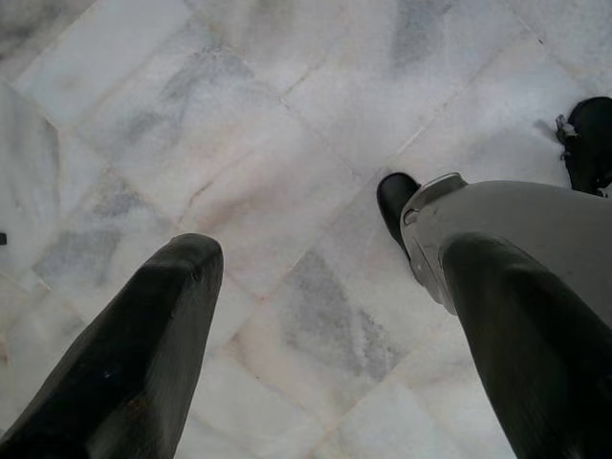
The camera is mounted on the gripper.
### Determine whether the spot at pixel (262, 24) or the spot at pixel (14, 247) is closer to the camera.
spot at pixel (262, 24)

